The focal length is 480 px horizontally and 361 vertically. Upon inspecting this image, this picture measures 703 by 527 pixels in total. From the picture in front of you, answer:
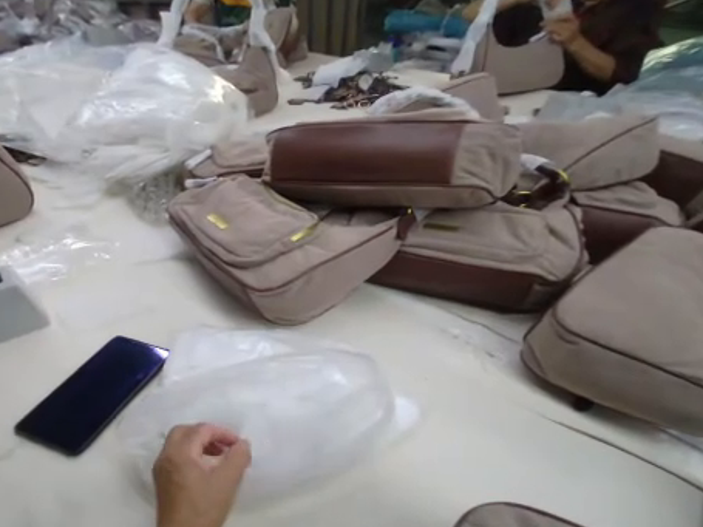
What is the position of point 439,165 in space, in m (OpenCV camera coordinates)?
(0.094, -0.145, 0.571)

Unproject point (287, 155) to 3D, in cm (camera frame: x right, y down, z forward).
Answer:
(-9.0, -19.2, 65.5)

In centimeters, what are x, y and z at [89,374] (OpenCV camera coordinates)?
(-30.9, 17.4, 52.1)

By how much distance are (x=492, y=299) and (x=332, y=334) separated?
0.21 meters

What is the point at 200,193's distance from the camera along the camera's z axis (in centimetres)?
66.5

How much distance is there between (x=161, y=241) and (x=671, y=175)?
2.644 feet

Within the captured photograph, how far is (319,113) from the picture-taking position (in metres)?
1.32

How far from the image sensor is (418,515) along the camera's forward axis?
0.42 meters

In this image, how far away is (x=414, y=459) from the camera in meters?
0.46

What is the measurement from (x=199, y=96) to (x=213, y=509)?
79.9cm

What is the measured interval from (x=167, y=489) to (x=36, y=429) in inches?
8.92

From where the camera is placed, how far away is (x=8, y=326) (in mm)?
542

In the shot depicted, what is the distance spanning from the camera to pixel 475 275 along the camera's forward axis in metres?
0.62

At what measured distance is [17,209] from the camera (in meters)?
0.76

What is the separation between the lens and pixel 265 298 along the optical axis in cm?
52.4

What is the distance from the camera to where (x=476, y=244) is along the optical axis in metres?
0.62
